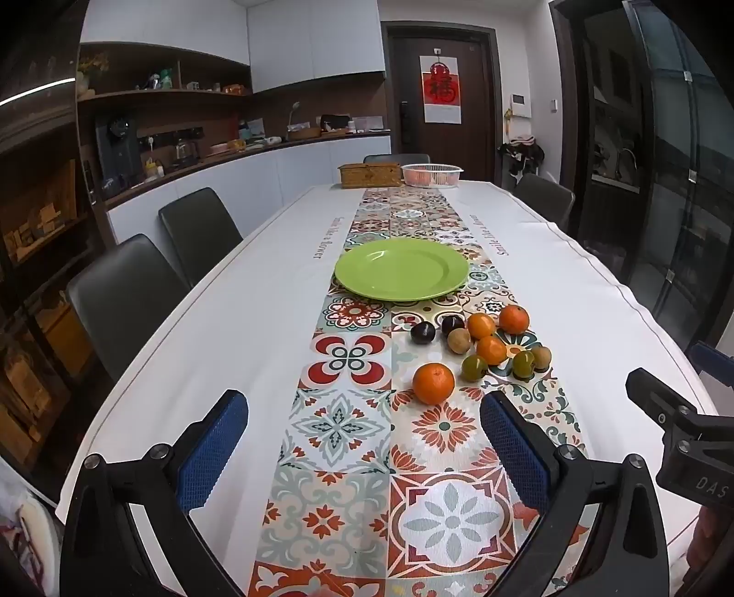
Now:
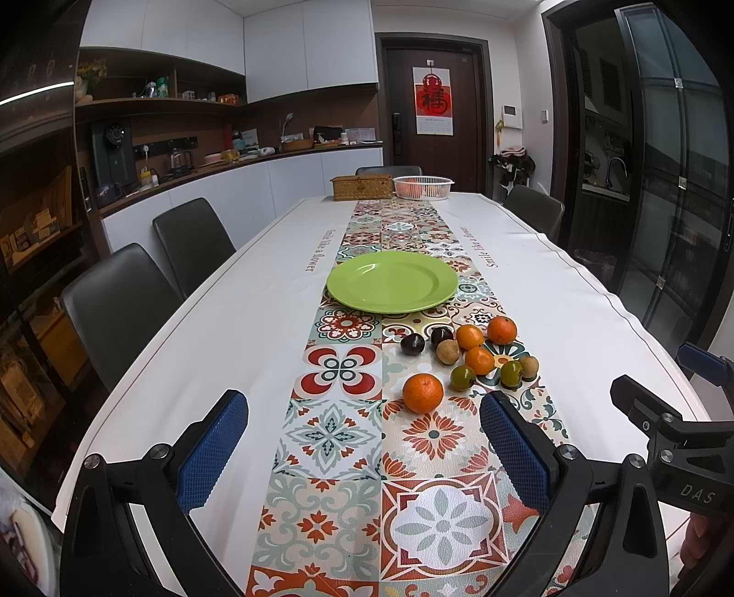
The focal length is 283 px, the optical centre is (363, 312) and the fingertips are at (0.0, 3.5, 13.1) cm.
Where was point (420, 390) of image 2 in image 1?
[430, 380]
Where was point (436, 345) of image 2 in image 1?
[446, 333]
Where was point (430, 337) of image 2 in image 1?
[441, 326]
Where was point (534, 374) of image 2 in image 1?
[546, 365]
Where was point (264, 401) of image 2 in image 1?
[268, 393]
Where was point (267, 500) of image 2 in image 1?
[272, 494]
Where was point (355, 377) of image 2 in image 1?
[364, 366]
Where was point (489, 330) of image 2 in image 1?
[501, 319]
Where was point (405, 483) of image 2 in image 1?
[414, 477]
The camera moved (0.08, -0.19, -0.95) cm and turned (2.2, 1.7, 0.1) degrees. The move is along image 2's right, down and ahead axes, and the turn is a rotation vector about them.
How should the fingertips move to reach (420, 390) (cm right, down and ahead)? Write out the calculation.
Match in image 1: (430, 380)
Lens distortion: small
With the camera's turn undone = (430, 380) rotated by (-2.2, -1.7, -0.1) degrees = (422, 391)
Shift in x = 422 - 420 = 2 px, too small to triangulate
Depth by eye ≈ 25.3 cm
Right of the camera ≈ 5.2 cm
Down from the camera ≈ 7.3 cm
Offset = (right, down, depth) - fingertips = (5.2, 7.3, 25.3) - (0.0, 3.5, 13.1) = (5.2, 3.8, 12.2) cm
Between the fingers? no
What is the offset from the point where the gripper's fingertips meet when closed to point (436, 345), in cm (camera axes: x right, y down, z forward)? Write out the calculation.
Match in image 1: (446, 333)
Lens distortion: small
With the camera's turn undone = (446, 333) rotated by (-2.2, -1.7, -0.1) degrees = (437, 344)
Shift in x = 437 - 436 = 1 px, too small to triangulate
Depth by eye ≈ 33.3 cm
Right of the camera ≈ 8.7 cm
Down from the camera ≈ 4.0 cm
Offset = (right, down, depth) - fingertips = (8.7, 4.0, 33.3) - (0.0, 3.5, 13.1) = (8.7, 0.5, 20.2) cm
Between the fingers? no
